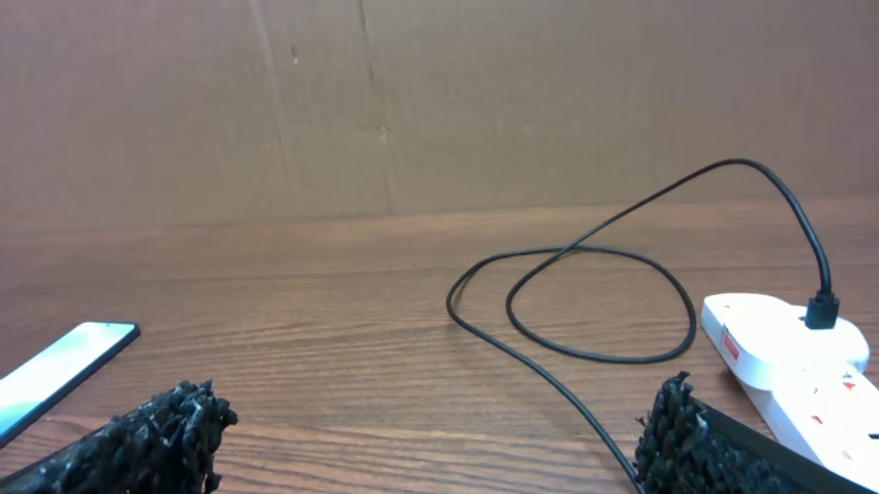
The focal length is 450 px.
Q1. How close are the fingertips to the white adapter, distance-wise?
Options: 163 mm | 278 mm | 56 mm | 95 mm
A1. 278 mm

